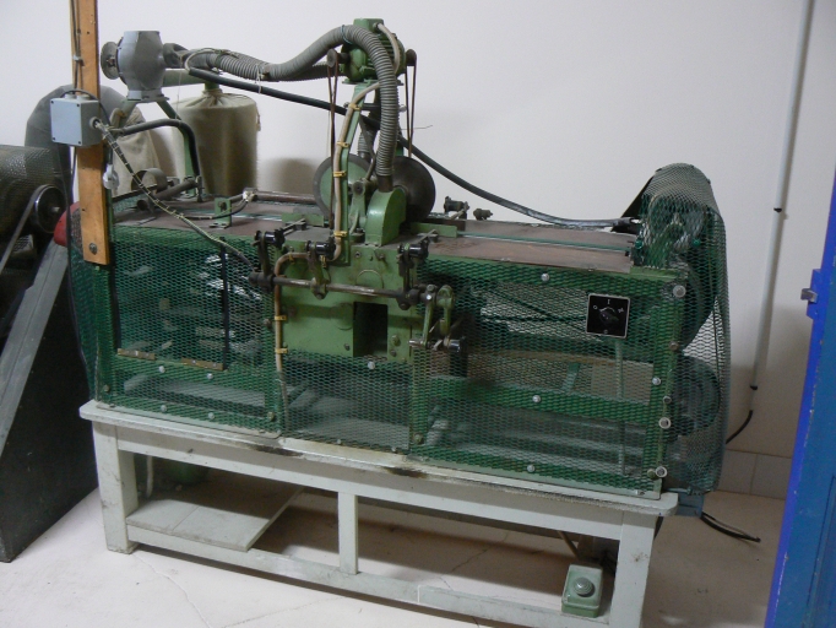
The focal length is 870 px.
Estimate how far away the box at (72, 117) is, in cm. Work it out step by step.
Edge pixels: (76, 95), (76, 146)
True size ≈ 14.4 cm
Apparent size = 146 - 95 = 51 px
Depth = focal length * true size / apparent size = 870 * 14.4 / 51 = 245.6 cm
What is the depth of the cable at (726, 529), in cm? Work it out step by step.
Edge pixels: (699, 515), (759, 543)
True size ≈ 23.2 cm
Apparent size = sqrt((759 - 699)^2 + (543 - 515)^2) = 66 px
Depth = focal length * true size / apparent size = 870 * 23.2 / 66 = 305.8 cm
